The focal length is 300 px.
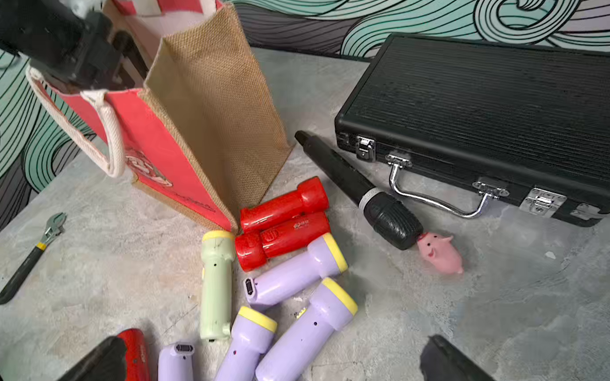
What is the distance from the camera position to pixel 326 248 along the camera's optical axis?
14.01 inches

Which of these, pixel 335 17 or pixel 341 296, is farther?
pixel 335 17

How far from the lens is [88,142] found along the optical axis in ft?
1.100

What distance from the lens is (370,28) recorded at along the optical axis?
570 mm

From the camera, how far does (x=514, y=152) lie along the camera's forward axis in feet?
1.157

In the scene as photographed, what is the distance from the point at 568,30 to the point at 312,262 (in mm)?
454

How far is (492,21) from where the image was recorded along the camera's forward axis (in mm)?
479

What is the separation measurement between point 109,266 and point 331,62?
52.1 cm

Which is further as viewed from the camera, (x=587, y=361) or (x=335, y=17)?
(x=335, y=17)

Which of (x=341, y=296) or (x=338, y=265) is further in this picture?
(x=338, y=265)

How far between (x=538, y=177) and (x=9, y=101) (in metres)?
0.829

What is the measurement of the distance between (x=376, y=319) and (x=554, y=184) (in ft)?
0.716

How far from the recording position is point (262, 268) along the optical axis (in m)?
0.394

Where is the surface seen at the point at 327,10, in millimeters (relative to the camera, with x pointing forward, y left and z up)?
(583, -40, 327)

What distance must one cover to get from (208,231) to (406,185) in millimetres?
273

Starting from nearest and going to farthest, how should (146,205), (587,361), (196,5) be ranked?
(587,361) → (196,5) → (146,205)

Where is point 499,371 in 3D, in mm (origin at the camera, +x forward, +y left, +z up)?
(307, -177, -156)

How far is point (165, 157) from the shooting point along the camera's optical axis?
31.5cm

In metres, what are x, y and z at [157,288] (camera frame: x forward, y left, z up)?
(0.400, 0.208, -0.129)

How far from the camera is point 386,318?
1.127 feet

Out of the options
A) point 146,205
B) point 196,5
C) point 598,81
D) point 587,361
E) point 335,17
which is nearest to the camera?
point 587,361

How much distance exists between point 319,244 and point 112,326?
30.2 cm

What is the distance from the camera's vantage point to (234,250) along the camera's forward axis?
0.401 metres
